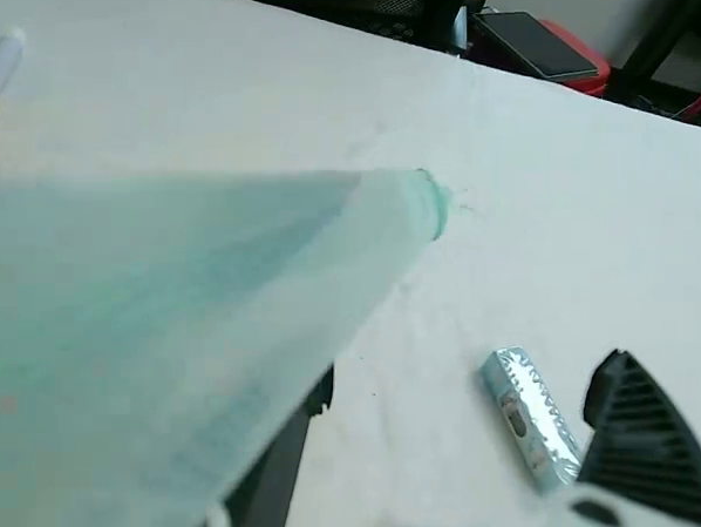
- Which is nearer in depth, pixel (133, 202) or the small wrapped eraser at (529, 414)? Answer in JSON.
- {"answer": "small wrapped eraser at (529, 414)"}
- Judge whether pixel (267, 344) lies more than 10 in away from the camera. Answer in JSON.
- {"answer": false}
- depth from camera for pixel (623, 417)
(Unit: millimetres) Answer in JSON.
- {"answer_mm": 77}
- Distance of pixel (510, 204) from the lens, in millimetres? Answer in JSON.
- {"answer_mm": 313}
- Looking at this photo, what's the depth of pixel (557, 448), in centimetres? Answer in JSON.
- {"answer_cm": 20.0}
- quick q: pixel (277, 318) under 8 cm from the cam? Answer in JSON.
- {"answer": false}
